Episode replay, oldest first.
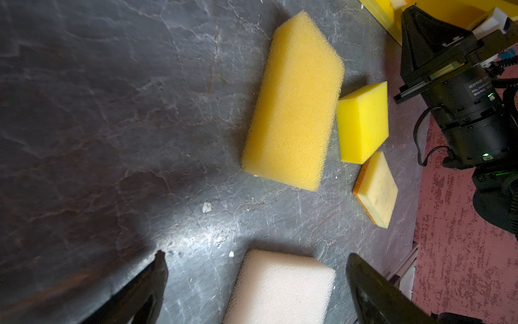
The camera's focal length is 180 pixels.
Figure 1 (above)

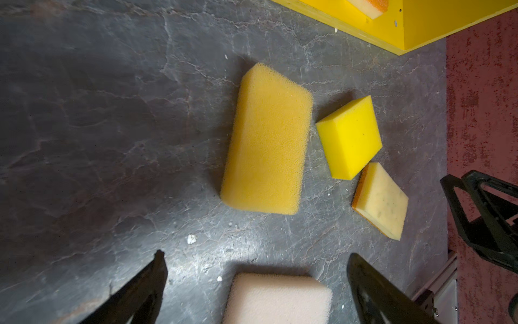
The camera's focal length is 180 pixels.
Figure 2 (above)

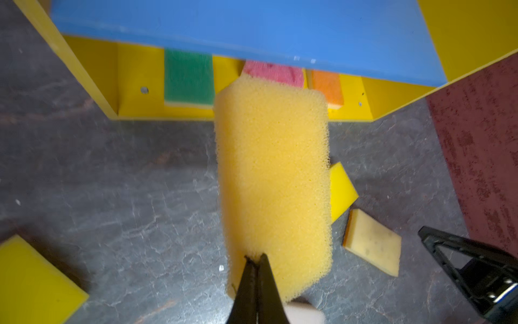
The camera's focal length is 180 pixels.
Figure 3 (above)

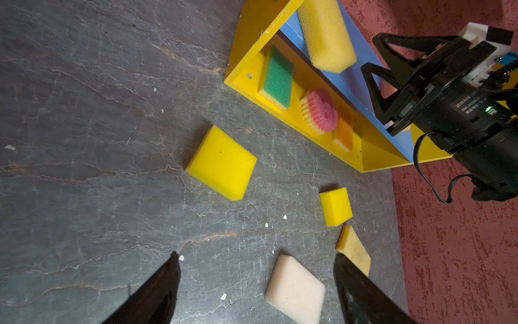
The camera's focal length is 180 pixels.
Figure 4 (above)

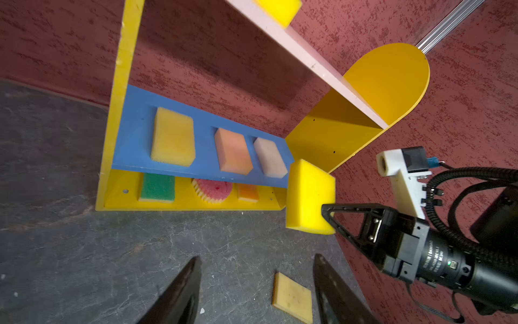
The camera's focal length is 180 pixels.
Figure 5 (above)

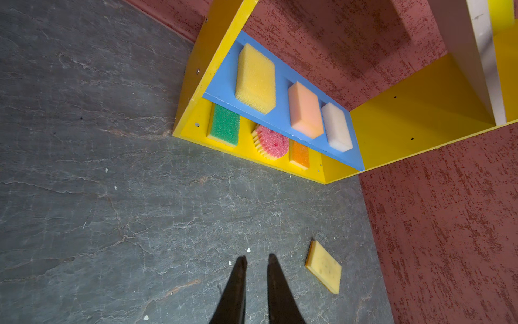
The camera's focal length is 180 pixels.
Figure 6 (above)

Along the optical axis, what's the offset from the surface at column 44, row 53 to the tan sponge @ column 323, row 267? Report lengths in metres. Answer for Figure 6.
0.183 meters
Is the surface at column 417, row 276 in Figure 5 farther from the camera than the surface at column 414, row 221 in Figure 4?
no
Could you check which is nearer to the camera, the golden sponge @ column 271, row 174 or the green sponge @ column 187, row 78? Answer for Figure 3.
the golden sponge
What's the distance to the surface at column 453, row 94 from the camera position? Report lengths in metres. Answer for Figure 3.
0.539 meters
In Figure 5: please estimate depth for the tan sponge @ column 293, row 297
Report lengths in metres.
0.462 meters
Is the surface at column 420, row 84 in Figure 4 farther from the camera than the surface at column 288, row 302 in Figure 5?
no
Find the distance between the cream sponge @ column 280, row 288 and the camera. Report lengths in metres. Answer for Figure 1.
0.143 meters
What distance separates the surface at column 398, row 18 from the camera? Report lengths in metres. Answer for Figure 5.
0.564 meters
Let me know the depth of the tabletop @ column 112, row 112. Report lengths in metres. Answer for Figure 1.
0.090 meters
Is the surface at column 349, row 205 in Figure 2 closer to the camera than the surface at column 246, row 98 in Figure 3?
no
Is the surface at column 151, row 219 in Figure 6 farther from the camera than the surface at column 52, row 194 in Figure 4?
yes
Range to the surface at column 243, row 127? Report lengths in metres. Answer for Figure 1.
0.137 meters
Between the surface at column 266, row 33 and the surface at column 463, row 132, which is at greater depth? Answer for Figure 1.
the surface at column 463, row 132
